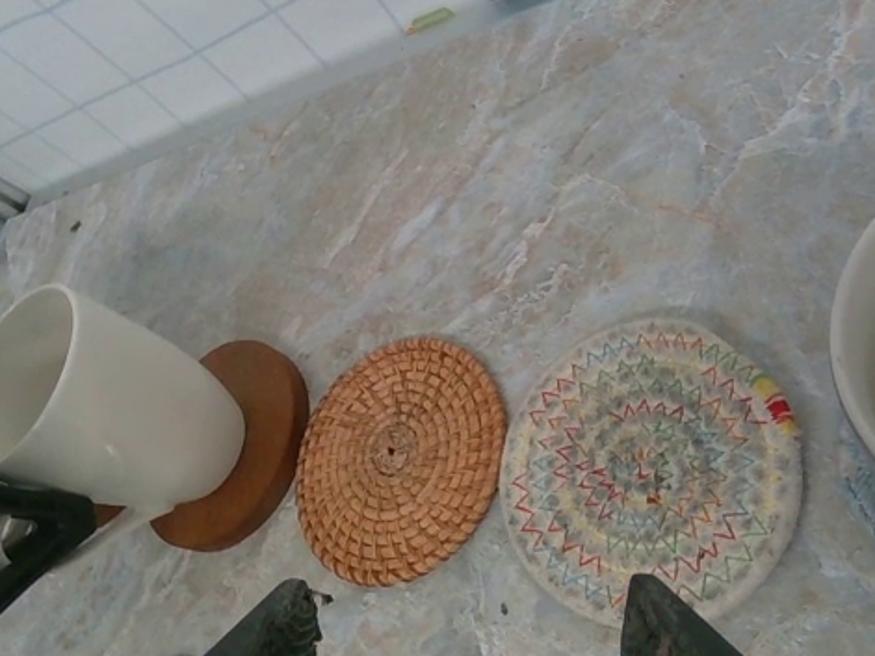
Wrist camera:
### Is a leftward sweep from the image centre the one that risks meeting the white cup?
yes

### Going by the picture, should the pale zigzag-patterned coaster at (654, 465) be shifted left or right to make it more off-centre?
right

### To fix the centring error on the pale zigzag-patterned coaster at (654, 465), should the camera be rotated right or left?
right

